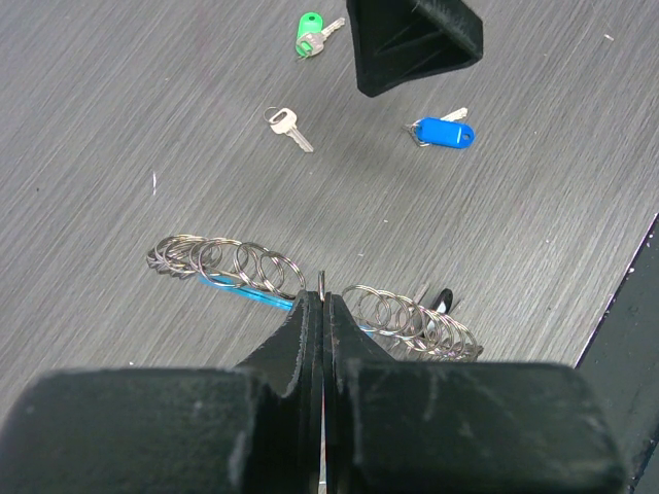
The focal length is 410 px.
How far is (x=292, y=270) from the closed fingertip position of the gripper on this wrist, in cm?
18.2

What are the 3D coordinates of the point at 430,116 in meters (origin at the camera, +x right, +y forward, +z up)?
(0.086, 0.346, 0.114)

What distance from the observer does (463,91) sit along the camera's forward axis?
348mm

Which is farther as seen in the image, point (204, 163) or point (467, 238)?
point (204, 163)

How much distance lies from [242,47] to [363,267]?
0.819 feet

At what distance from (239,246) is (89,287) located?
142mm

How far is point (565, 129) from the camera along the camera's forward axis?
32.8 cm

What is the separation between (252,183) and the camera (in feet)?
1.16

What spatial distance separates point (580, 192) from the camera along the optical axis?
31.4 centimetres

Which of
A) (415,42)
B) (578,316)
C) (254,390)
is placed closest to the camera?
(254,390)

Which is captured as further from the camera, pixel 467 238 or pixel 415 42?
pixel 467 238

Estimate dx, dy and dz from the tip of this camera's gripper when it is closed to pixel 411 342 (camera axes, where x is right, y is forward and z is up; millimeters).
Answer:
(63, 151, -51)

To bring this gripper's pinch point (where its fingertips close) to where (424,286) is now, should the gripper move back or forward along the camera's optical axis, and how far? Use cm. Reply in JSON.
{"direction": "forward", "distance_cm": 16.2}

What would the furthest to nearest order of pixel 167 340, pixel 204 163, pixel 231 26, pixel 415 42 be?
pixel 231 26 > pixel 204 163 > pixel 167 340 > pixel 415 42

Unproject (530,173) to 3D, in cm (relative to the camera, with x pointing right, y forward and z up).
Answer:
(16.1, 32.2, 6.1)

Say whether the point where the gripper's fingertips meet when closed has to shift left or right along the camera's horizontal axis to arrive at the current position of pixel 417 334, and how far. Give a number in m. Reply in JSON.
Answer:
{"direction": "right", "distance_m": 0.068}

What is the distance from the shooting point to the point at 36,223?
376 mm

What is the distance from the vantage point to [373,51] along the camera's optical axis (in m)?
0.20

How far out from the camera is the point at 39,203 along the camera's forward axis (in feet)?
1.25

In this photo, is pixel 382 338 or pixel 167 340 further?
pixel 167 340

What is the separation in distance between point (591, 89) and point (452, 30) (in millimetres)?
236

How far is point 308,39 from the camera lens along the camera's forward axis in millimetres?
378

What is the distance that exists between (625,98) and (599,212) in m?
0.10

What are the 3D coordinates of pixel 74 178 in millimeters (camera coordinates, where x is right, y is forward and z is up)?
(-245, 383, 68)

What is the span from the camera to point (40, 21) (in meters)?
0.44

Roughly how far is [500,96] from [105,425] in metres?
0.38

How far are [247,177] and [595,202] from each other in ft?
0.93
